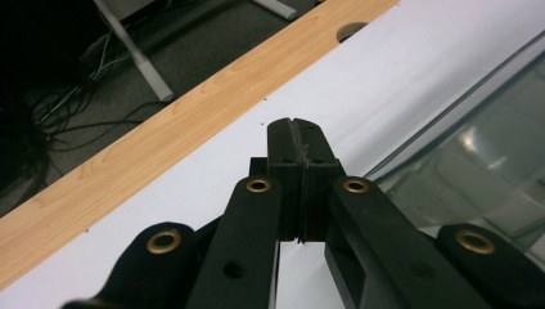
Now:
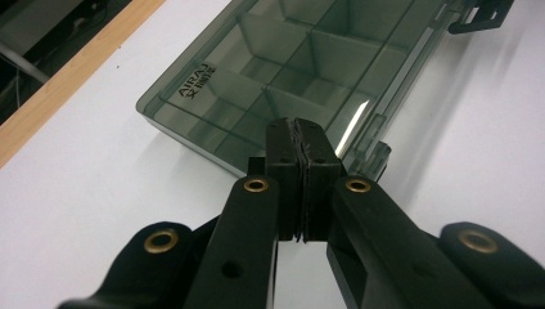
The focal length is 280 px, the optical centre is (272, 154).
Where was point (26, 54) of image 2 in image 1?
[123, 20]
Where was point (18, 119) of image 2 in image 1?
[143, 134]
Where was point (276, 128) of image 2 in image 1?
on the gripper
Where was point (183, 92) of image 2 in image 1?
hidden
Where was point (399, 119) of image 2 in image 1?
out of view
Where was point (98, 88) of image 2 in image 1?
[238, 141]
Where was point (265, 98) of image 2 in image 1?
hidden
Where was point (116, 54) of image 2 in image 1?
[260, 106]
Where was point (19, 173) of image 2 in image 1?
[148, 213]
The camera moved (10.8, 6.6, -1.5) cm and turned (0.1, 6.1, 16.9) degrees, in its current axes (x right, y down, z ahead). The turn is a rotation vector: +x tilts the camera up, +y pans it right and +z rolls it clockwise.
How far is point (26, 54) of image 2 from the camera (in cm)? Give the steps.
Match in image 1: (123, 20)
Lens distortion: small
Without the rotation = (123, 20) rotated by (-0.1, -6.1, -16.9) degrees = (47, 68)
Shift in x = 47 - 26 = 21 px
Pixels from centre = 47 - 272 = -225 px
Depth = (focal length * move right - pixels from centre * move ahead) / shift = (280 * 10.8 - (-225) * (-1.5)) / 21 = (3024 - 337.5) / 21 = 2686.5 / 21 = 127.9 cm
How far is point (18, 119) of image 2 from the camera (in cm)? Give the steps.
Match in image 1: (143, 134)
Lens distortion: small
Without the rotation = (143, 134) rotated by (-0.1, -6.1, -16.9) degrees = (105, 178)
Shift in x = 105 - 18 = 87 px
Pixels from centre = 105 - 272 = -167 px
Depth = (focal length * move right - pixels from centre * move ahead) / shift = (280 * 10.8 - (-167) * (-1.5)) / 87 = (3024 - 250.5) / 87 = 2773.5 / 87 = 31.9 cm
